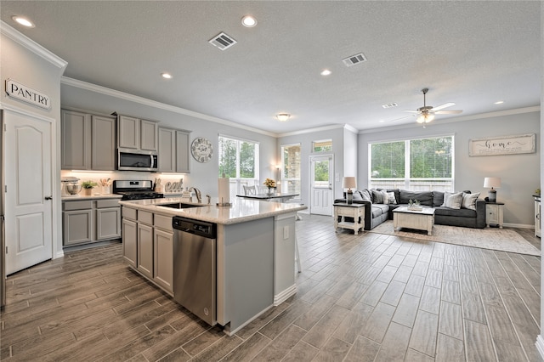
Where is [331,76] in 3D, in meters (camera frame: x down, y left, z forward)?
(-1.76, -0.99, 3.88)

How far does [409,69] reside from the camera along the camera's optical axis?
3.60 metres

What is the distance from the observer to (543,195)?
1749 millimetres

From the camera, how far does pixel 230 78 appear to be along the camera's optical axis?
3998mm

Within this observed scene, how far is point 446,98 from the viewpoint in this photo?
16.0 feet

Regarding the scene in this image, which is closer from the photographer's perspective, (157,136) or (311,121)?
(157,136)

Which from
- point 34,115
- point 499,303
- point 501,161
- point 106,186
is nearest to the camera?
point 499,303

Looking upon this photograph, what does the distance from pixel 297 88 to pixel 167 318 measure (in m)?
4.07

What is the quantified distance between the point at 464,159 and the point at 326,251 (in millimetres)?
5403

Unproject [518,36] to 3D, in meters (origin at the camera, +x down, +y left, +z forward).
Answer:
(-1.72, -2.92, 2.74)

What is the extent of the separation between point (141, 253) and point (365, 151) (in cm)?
745

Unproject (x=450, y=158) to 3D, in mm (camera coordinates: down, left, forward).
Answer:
(-647, -5139, 6629)

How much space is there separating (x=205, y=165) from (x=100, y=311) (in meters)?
4.57

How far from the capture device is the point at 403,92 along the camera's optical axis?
4.56 meters

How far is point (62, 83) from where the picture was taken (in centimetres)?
400

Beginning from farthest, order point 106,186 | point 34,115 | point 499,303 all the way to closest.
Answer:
point 106,186 > point 34,115 > point 499,303

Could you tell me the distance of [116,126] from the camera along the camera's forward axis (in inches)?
174

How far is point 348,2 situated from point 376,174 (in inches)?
256

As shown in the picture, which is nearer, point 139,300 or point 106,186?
point 139,300

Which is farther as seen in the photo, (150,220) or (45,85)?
(45,85)

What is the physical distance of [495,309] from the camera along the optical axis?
211 cm

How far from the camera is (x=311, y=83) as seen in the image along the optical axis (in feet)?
13.8

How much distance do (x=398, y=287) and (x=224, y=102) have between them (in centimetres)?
471
